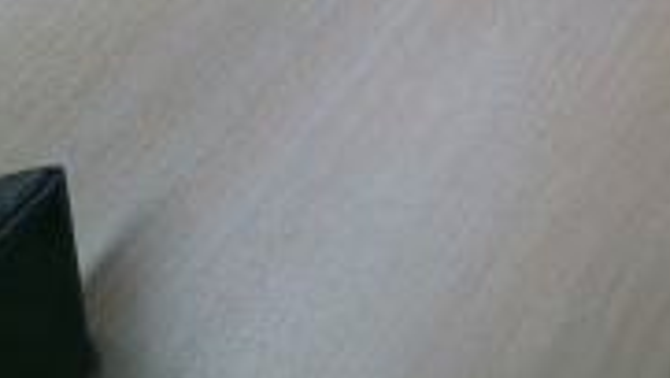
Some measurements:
**how much deeper in the frame is the spot at (116, 9) than the spot at (312, 335)
Use mm.**
22 millimeters

**What is the distance between the spot at (627, 346) and the spot at (312, 335), measured point to point? Use mm.**
39 millimeters

**closer one? the spot at (35, 253) / the spot at (512, 287)**
the spot at (35, 253)

**Depth reading at the spot at (627, 346)? Use mm.**
99 millimeters

**What distance separates the spot at (349, 101) from the camera? Use mm.**
115 millimeters

**How far is the spot at (27, 294) from where the picture was taken? Use mm.**
78 millimeters

